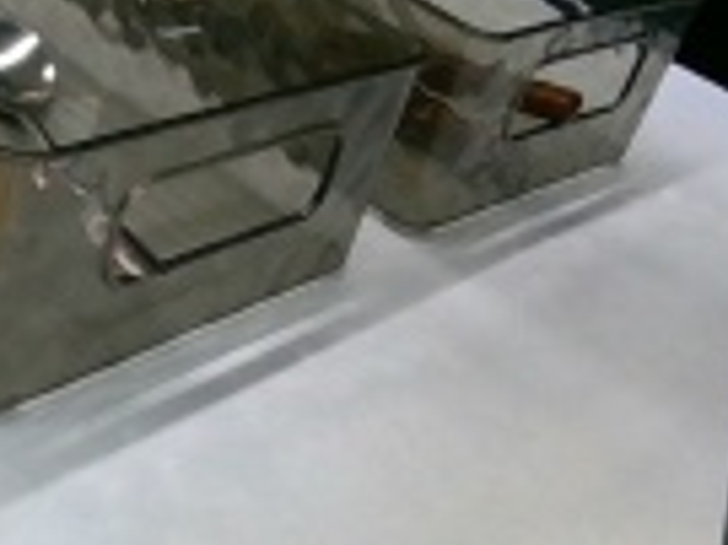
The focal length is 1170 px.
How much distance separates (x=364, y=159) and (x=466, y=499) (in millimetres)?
103

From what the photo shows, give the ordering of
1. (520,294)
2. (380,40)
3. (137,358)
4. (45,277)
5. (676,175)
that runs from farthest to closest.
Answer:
(676,175)
(520,294)
(380,40)
(137,358)
(45,277)

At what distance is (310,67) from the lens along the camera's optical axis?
14.61 inches

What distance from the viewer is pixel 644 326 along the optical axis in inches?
16.14

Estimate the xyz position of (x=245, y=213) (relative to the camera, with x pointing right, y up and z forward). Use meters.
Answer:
(-0.040, 0.019, 0.388)

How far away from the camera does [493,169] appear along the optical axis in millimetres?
425

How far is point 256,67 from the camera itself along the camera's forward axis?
386 millimetres

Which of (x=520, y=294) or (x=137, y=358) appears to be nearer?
(x=137, y=358)

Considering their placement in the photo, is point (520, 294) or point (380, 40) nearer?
point (380, 40)

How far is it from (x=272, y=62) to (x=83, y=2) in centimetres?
9.7

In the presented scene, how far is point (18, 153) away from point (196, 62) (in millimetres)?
174

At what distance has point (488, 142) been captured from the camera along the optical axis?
16.11 inches

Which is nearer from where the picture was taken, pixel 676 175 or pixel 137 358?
pixel 137 358

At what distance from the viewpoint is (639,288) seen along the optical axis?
1.411 feet

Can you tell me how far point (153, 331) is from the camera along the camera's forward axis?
0.314 metres

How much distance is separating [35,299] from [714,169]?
0.356 meters

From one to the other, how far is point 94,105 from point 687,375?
22.4 cm

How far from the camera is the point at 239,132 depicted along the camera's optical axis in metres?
0.290

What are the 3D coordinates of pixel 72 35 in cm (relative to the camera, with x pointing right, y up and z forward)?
(-11.2, 9.1, 44.2)

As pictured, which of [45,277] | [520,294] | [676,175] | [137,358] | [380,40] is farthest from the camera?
[676,175]

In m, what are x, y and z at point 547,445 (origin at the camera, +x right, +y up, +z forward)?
(0.051, -0.049, 0.339)

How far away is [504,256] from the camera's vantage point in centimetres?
42.1

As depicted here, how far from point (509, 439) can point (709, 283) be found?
148 millimetres
